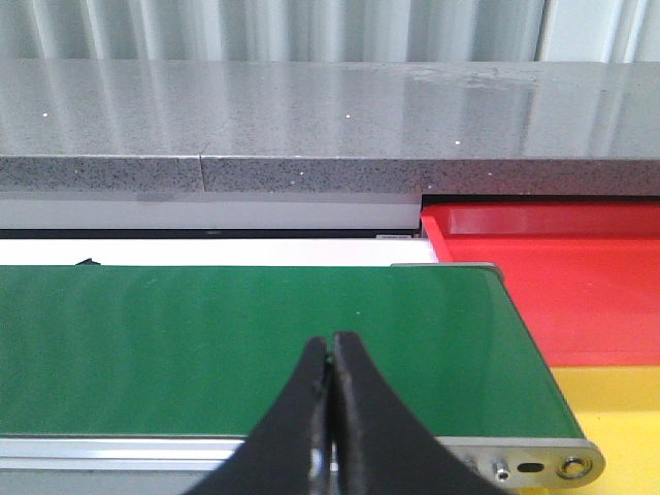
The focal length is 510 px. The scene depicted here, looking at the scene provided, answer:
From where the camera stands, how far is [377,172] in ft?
1.65

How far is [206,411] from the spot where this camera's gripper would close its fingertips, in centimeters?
15.0

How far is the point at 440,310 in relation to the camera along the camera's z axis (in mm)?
316

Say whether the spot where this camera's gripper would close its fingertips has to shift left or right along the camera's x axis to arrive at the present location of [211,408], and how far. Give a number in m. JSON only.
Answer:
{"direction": "left", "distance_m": 0.058}

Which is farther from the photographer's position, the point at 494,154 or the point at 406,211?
the point at 406,211

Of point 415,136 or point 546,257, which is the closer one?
point 546,257

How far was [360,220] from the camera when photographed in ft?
1.80

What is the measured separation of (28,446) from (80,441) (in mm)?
25

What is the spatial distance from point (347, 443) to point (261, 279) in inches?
10.82

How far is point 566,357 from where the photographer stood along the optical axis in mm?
335

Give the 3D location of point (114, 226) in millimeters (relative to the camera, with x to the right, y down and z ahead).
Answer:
(-228, -10, 550)

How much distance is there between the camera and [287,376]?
265 millimetres

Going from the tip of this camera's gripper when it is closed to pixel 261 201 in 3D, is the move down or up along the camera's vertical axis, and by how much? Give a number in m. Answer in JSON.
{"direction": "up", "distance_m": 0.067}

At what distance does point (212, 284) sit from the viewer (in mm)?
343

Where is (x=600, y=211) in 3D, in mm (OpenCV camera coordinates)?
(281, -24, 526)

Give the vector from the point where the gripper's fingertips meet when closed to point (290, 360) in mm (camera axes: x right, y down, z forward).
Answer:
(-23, 36, 159)

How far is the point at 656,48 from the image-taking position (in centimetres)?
95.1

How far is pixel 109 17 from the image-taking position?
3.037 feet

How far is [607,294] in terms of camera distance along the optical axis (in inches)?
17.72

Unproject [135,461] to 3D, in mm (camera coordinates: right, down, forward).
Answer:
(-87, 103, 234)

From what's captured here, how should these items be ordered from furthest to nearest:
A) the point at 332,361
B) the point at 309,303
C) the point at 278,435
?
the point at 309,303
the point at 332,361
the point at 278,435

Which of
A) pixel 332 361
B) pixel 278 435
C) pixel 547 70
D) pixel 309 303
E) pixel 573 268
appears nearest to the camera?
pixel 278 435

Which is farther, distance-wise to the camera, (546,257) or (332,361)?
(546,257)

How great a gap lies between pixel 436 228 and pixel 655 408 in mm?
233

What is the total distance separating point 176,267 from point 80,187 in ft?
0.72

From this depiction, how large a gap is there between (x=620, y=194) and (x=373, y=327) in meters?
0.35

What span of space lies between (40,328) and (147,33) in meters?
0.78
